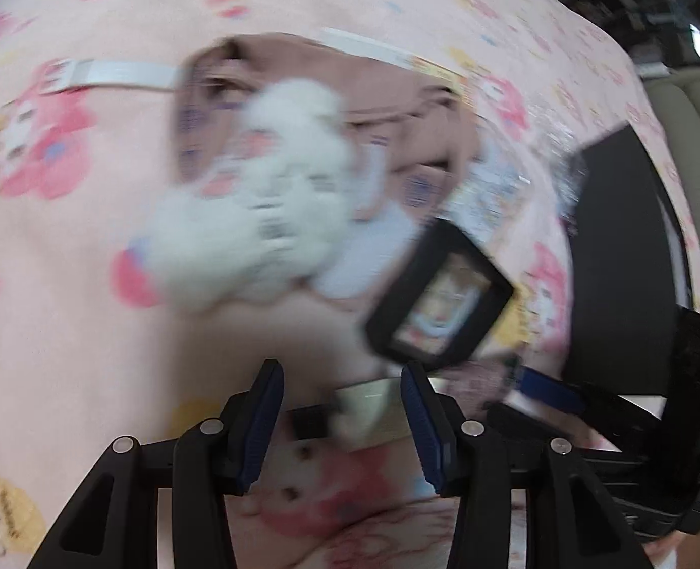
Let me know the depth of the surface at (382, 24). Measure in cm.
Somewhere near 17.9cm.
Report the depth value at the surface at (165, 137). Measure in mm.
The surface at (165, 137) sits about 118mm away.
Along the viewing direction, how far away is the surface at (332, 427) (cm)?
Depth: 13.0cm.
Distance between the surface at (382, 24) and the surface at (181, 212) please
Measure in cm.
Close to 21.2cm.
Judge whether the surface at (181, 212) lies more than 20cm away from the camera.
no
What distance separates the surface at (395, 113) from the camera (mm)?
151mm, roughly.
